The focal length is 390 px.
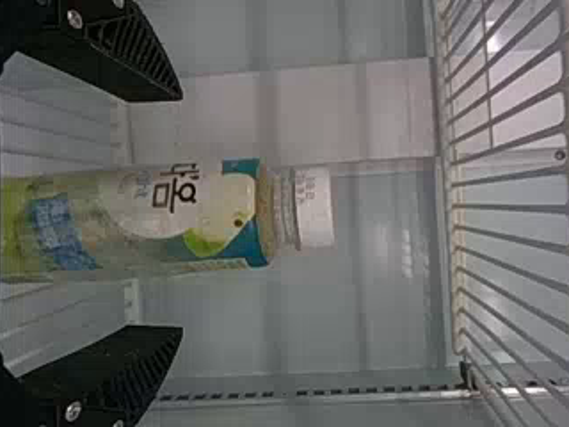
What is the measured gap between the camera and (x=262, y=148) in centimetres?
33.9

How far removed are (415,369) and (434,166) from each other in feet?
0.600

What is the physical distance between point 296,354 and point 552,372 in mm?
221

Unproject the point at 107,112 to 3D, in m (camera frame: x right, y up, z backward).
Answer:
(-0.151, 0.087, -0.348)

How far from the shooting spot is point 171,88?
0.177 meters

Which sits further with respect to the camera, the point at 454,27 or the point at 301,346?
the point at 301,346

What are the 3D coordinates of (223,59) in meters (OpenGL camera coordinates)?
(-0.054, 0.139, -0.353)

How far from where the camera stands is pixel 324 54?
34.1 centimetres

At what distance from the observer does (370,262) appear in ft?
1.140

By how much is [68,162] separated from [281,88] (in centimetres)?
19.0

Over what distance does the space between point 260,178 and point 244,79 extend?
7.38 inches

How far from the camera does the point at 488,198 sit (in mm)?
326

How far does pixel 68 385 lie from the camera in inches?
4.67

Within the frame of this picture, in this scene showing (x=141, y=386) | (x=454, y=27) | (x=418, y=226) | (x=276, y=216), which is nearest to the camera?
(x=141, y=386)

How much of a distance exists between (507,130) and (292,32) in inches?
8.05

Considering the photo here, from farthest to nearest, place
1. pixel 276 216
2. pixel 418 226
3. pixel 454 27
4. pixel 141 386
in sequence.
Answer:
1. pixel 418 226
2. pixel 454 27
3. pixel 276 216
4. pixel 141 386

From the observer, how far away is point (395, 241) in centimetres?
34.4

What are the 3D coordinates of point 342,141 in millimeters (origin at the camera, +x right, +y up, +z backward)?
(50, 62, -328)

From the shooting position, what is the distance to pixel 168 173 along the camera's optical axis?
0.611ft

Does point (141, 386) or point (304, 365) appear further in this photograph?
point (304, 365)

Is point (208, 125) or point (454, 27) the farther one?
point (208, 125)

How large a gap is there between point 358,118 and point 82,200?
0.728 feet

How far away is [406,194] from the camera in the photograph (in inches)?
13.35
